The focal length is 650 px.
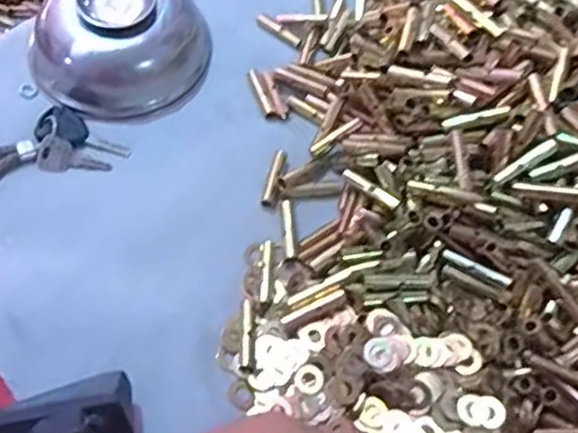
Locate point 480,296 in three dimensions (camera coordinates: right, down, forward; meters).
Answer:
(0.122, 0.050, 0.446)

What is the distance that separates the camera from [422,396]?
40.5 centimetres

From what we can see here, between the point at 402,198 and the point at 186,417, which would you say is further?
the point at 402,198

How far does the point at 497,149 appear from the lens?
44.6cm

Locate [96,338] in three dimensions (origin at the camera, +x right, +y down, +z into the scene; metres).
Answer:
(-0.118, 0.074, 0.398)

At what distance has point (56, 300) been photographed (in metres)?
0.406

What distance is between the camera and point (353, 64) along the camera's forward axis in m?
0.499

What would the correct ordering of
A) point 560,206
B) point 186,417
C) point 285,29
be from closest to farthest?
1. point 186,417
2. point 560,206
3. point 285,29

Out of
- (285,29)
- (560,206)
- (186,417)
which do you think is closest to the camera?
(186,417)

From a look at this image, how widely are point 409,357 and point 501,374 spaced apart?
0.052m

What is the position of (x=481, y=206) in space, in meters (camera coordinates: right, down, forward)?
(0.123, -0.008, 0.442)

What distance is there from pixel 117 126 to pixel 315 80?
0.157 metres

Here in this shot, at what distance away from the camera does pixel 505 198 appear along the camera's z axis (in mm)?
445

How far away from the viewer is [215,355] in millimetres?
412

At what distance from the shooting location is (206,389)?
0.401 meters

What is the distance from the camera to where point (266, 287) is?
1.394 feet

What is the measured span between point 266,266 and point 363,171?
101mm

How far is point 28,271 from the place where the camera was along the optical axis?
41.1 cm

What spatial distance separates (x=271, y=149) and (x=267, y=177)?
29mm

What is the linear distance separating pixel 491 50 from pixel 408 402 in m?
0.242

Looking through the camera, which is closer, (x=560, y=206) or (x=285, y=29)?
(x=560, y=206)

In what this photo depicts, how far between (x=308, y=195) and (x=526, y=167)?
143 mm
